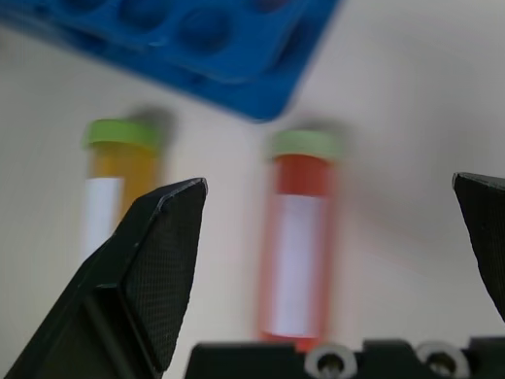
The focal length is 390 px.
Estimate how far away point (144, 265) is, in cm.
6.7
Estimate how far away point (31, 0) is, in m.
0.19
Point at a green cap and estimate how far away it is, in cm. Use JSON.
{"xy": [114, 130], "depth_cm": 18.3}
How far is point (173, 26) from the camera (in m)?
0.18
